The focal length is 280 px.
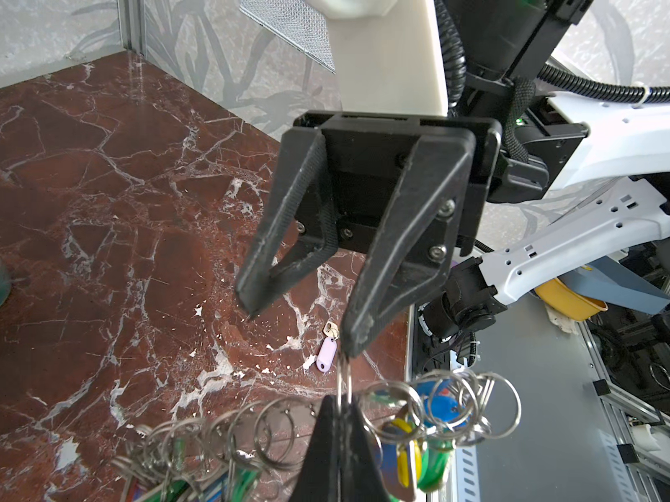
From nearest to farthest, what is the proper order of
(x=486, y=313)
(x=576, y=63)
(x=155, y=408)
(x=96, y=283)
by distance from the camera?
(x=155, y=408) < (x=96, y=283) < (x=486, y=313) < (x=576, y=63)

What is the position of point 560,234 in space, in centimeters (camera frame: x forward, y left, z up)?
(35.3, -28.7, 2.0)

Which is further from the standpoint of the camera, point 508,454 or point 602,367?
point 602,367

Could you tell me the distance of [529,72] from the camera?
0.170 meters

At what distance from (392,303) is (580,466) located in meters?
0.653

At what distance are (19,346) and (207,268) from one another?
185mm

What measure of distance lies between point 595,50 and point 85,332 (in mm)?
812

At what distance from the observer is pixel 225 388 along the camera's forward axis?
32.8cm

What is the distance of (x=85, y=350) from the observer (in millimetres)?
293

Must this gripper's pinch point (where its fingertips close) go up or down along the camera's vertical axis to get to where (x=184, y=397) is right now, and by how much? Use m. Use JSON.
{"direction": "down", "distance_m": 0.097}

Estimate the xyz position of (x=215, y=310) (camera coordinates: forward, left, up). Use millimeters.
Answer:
(370, 155, -73)

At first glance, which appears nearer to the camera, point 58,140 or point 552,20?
point 552,20

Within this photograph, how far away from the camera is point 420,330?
1.621 feet

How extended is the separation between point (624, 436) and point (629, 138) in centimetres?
70.2

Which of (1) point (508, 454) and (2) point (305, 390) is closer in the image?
(2) point (305, 390)

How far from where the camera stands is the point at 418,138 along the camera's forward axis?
11.4 centimetres

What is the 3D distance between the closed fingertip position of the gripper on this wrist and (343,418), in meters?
0.015

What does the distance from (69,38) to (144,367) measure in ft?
1.915

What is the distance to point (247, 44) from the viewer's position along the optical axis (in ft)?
1.909

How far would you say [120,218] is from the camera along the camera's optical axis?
1.257 ft

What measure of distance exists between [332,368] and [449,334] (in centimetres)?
21.0

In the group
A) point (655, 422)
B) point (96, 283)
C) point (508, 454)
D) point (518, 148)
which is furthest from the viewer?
point (655, 422)

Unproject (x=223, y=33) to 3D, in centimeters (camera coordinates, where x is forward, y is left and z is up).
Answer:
(58.0, 22.8, 41.6)

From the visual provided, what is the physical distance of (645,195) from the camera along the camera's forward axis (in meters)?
0.299

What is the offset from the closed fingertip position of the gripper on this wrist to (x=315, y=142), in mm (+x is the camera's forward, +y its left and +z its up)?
(32, 10, 96)

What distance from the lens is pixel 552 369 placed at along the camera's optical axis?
60.7 cm

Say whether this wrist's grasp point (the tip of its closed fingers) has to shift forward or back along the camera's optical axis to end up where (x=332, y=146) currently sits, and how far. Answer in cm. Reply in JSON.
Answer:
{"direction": "forward", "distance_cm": 4.0}
